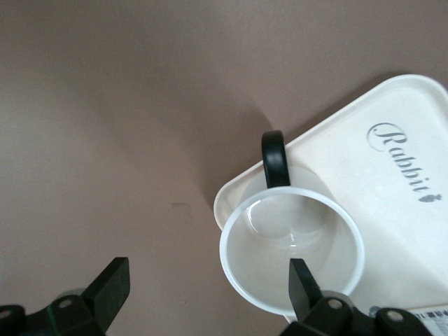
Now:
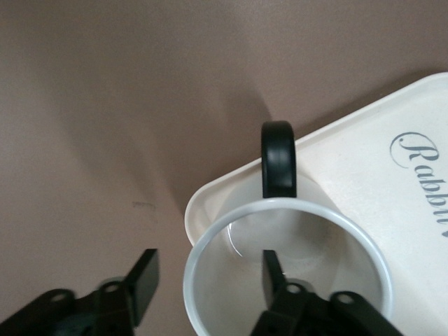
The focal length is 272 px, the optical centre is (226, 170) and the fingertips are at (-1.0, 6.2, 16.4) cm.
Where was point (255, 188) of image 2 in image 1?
[263, 181]
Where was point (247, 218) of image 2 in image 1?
[260, 205]
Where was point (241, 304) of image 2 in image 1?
[264, 269]
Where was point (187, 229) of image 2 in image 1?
[216, 219]
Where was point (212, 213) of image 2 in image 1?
[234, 204]
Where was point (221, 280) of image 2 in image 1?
[247, 253]
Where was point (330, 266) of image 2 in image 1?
[331, 235]
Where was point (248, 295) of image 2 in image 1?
[269, 263]
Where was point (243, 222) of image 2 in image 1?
[258, 208]
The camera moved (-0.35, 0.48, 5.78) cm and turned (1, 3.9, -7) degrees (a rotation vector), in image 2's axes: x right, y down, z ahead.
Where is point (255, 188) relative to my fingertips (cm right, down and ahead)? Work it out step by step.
Match in image 1: (263, 181)
Lens distortion: small, but there's too little parallax to triangulate reliably
Depth ~ 16.1 cm
Right of the camera = (x - centre x) * depth / focal length = (255 - 226) * 16.1 / 272 = 1.7 cm
Down from the camera = (y - centre y) * depth / focal length = (188 - 170) * 16.1 / 272 = 1.1 cm
Offset = (right, down, depth) - fingertips = (1.7, 1.1, 16.1) - (-1.0, 6.2, 16.4) = (2.7, -5.1, -0.3) cm
Would the fingertips close on that exact spot? no
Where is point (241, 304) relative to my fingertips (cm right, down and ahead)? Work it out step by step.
Match in image 1: (264, 269)
Lens distortion: small
With the camera's turn undone = (264, 269) rotated by (-1, -3.9, 7) degrees = (233, 277)
Disparity in y = 277 - 304 = -27 px
Pixels from centre = 277 - 170 = 107 px
Depth = (focal length * move down - pixels from centre * move ahead) / disparity = (272 * 0.48 - 107 * 5.78) / (-27) = (130.56 - 618.46) / (-27) = -487.9 / (-27) = 18.1 cm
Right of the camera = (x - centre x) * depth / focal length = (241 - 226) * 18.1 / 272 = 1.0 cm
Down from the camera = (y - centre y) * depth / focal length = (304 - 170) * 18.1 / 272 = 8.9 cm
Offset = (right, down, depth) - fingertips = (1.0, 8.9, 18.1) - (-1.0, 6.2, 16.4) = (2.0, 2.7, 1.7) cm
Would the fingertips close on that exact spot? no
